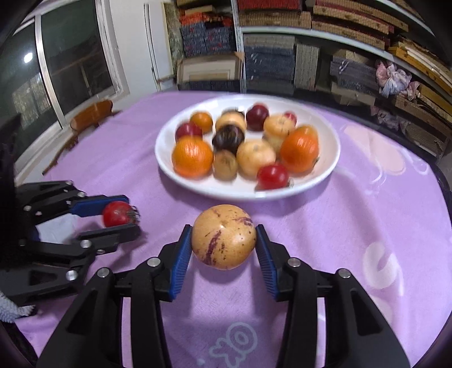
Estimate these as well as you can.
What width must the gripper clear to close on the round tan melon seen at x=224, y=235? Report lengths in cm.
4.1cm.

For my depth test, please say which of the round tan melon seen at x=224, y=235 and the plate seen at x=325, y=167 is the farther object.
The plate.

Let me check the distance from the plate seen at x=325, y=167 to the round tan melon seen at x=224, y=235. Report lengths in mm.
137mm.

